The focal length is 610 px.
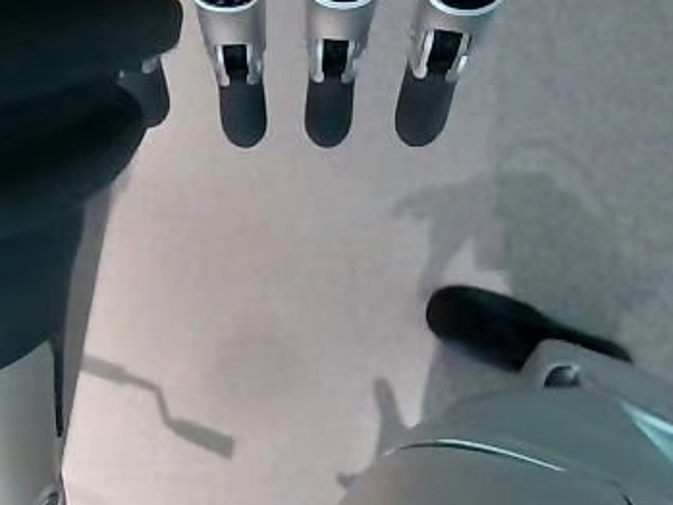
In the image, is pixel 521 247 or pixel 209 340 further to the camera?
pixel 209 340

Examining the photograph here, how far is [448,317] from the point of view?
0.659 metres

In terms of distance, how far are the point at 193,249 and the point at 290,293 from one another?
0.465 feet

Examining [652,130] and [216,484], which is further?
[216,484]

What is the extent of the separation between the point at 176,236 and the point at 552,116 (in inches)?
17.76

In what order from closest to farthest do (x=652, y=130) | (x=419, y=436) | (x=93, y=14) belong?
(x=93, y=14)
(x=419, y=436)
(x=652, y=130)

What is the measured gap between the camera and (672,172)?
622 mm

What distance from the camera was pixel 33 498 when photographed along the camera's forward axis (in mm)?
100

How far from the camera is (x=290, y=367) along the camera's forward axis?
72.2 cm

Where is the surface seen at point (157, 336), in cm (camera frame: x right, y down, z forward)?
(-23.6, 11.1, 77.6)

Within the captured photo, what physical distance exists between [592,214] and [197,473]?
1.796 ft

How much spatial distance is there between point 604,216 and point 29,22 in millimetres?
647

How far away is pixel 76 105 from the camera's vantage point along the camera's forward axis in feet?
0.231

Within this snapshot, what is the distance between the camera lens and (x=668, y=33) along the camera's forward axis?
623mm

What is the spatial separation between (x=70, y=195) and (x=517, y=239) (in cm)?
62.5

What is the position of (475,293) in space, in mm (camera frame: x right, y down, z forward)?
(144, 44, 661)

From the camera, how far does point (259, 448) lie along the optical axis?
2.407 ft

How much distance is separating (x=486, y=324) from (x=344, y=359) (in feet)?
0.542

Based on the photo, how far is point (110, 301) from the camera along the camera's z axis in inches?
31.37

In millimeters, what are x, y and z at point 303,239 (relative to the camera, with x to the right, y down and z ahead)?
(-39, -15, 719)

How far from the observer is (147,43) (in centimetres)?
7.3

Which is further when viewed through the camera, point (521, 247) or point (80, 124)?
point (521, 247)

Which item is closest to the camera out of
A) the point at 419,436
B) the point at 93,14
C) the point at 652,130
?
the point at 93,14
